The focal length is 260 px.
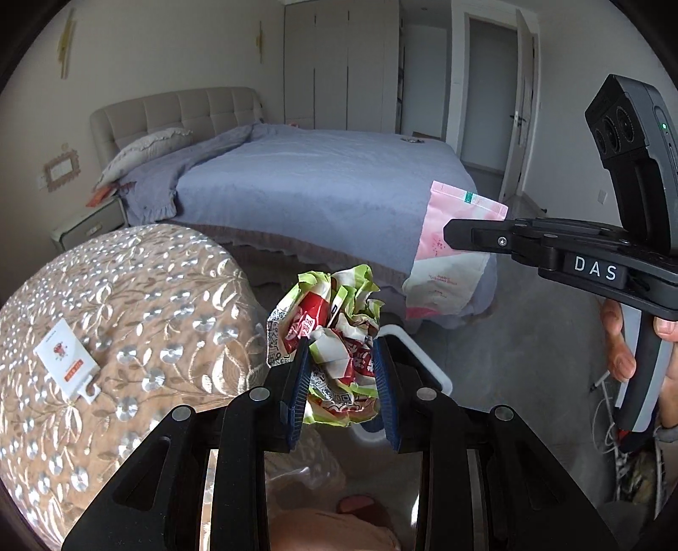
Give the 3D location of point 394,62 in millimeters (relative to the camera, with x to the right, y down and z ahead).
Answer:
(630, -2606, 2198)

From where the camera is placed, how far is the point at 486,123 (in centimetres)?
271.9

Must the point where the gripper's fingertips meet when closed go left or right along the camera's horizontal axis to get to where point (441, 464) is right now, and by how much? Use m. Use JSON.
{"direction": "right", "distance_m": 0.024}

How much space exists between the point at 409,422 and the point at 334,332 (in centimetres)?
5.8

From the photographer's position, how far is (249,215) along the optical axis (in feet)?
2.867

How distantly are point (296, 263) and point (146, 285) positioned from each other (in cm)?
67.9

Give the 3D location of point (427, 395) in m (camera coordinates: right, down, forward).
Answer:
(0.028, 0.036, 0.075)

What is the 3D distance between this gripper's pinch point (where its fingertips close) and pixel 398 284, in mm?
667

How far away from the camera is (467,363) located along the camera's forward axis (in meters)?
0.803

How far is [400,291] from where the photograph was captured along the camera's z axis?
2.565ft

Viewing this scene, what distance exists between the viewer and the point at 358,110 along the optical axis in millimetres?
2687

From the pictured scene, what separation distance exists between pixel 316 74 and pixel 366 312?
11.762 feet

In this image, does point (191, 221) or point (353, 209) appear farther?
point (191, 221)

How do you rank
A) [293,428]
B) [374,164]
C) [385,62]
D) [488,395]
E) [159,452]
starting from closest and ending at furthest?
[159,452], [293,428], [488,395], [374,164], [385,62]

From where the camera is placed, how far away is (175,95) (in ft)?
4.381

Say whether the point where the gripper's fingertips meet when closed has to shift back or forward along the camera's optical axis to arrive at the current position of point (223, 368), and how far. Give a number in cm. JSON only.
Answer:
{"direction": "forward", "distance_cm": 4.9}

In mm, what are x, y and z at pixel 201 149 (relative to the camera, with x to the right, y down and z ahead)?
(-832, -801, 1242)

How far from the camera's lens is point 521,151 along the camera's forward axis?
2.012 m

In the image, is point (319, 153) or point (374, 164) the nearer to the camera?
point (374, 164)

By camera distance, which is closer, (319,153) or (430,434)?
(430,434)

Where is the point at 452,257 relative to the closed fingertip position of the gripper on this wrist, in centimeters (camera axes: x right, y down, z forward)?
(7.4, -5.2, 3.1)

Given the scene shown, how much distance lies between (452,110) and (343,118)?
134.9cm

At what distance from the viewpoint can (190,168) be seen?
1008 mm

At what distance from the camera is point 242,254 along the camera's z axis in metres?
1.002

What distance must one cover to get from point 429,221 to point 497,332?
0.970m

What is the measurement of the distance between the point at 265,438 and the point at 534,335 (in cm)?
119.2

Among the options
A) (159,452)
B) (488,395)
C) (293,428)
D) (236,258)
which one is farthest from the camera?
(236,258)
